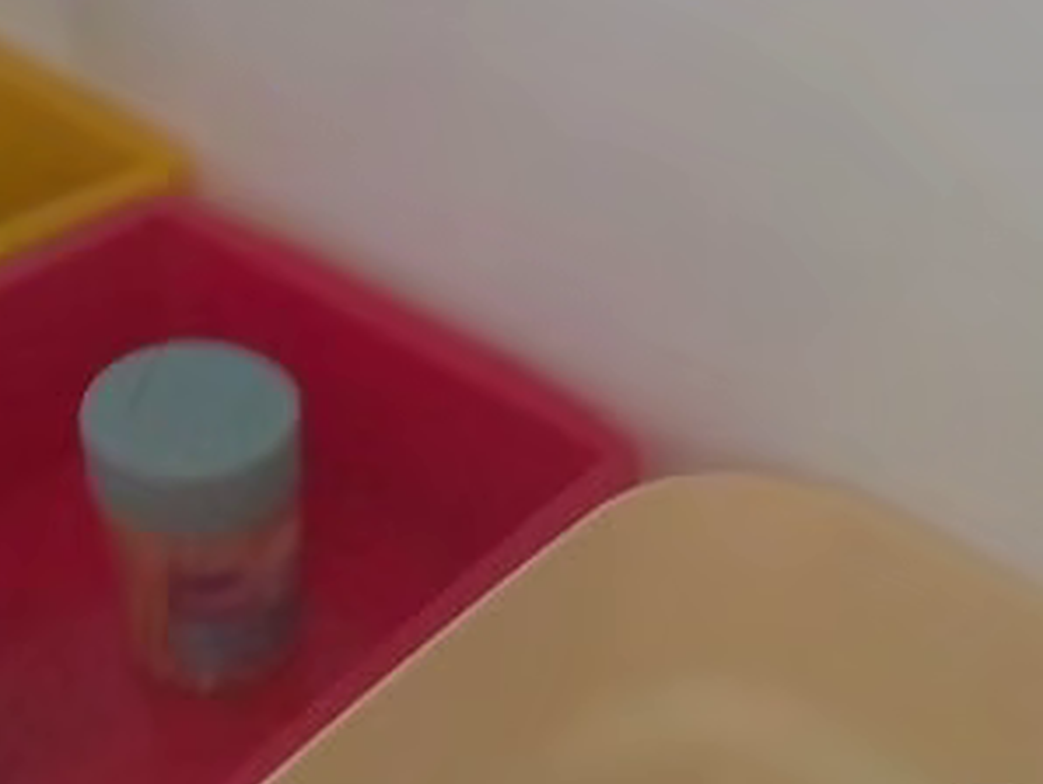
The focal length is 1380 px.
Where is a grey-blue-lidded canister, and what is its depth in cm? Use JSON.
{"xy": [183, 421], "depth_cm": 31.3}
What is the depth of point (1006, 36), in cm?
26.8
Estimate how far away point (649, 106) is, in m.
0.33
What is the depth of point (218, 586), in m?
0.33
